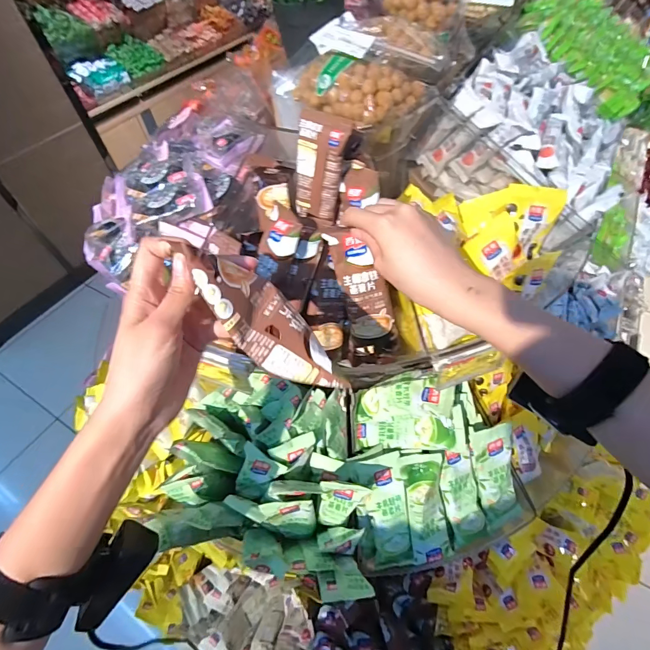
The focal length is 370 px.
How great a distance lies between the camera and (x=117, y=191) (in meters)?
0.463

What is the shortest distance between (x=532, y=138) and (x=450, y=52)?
0.167m

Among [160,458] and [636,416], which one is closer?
[636,416]

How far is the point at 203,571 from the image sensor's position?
0.663m

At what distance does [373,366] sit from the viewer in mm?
542

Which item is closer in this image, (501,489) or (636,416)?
(636,416)

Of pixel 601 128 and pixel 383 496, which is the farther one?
pixel 601 128

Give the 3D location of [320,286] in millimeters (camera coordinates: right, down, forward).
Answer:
(-4, -40, 381)

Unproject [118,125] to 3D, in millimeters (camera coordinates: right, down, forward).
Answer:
(-1307, -1260, 2308)

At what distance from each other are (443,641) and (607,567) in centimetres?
29.3

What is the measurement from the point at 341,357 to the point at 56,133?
233.6cm

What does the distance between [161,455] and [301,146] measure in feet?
1.436

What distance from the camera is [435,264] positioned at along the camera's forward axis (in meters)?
0.277

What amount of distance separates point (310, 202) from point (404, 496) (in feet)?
1.255

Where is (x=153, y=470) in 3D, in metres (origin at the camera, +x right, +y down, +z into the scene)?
(-0.249, 0.211, 0.531)

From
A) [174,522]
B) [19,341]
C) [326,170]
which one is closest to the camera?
[326,170]

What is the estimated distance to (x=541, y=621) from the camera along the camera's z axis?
553mm

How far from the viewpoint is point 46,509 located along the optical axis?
226mm

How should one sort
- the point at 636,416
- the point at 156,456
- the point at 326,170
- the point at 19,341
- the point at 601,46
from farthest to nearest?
the point at 19,341 → the point at 601,46 → the point at 156,456 → the point at 326,170 → the point at 636,416

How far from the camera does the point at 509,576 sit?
58.0 cm

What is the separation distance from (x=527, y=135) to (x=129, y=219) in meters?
0.482

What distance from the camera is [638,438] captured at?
0.225m

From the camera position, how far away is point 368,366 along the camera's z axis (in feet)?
1.783
